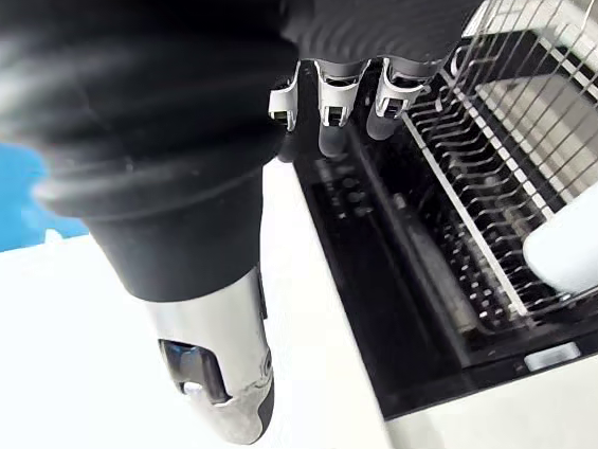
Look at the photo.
* **camera proximity pixel <168, 299> vs pixel <453, 78>:** pixel <168, 299>
* **farther object (pixel <367, 20> | pixel <545, 387>):** pixel <545, 387>
* **depth diff pixel <373, 380> - pixel <258, 362> (inches):** 9
* **true distance pixel <373, 380> to pixel <545, 387> (inches):** 7
* **range to pixel <74, 125> (inches):** 2
* **true distance pixel <367, 20> to pixel <258, 362> (inches):** 3
